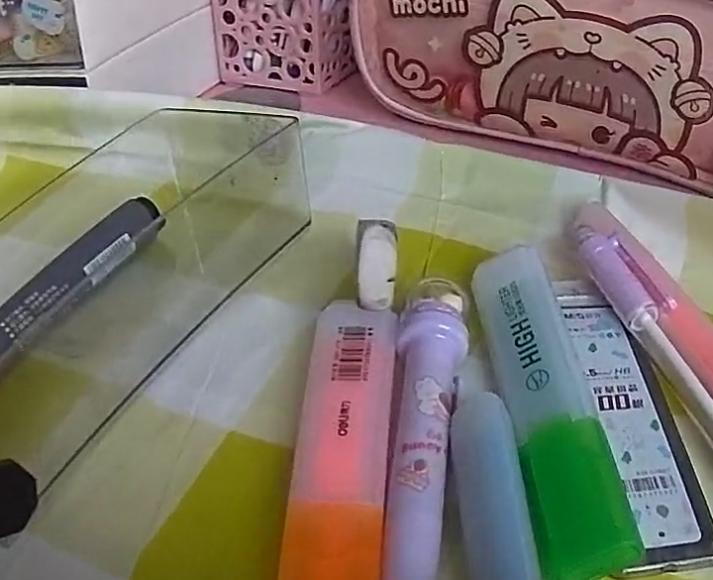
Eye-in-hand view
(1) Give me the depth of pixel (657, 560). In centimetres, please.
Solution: 16 cm
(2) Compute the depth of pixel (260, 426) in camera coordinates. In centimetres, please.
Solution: 21 cm
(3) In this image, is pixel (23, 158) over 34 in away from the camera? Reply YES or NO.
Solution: NO
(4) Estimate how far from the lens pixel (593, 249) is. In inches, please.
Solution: 10 in
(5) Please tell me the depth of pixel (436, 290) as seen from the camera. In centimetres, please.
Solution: 23 cm
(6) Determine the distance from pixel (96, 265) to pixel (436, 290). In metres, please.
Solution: 0.13 m
